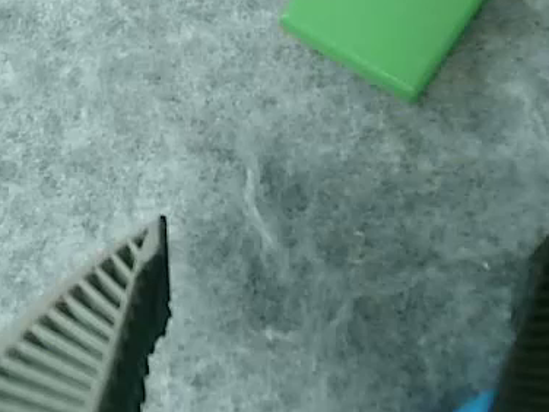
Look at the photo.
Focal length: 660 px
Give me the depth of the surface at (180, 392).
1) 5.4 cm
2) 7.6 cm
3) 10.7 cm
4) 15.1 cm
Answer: 4
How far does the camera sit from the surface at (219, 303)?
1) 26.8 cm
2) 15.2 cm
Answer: 2
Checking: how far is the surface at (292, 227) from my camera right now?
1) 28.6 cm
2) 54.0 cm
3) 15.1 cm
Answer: 3
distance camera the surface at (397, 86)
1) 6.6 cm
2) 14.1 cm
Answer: 2
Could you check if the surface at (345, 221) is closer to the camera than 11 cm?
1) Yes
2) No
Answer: 2
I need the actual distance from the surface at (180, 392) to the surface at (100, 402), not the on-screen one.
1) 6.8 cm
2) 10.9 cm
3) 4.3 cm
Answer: 1
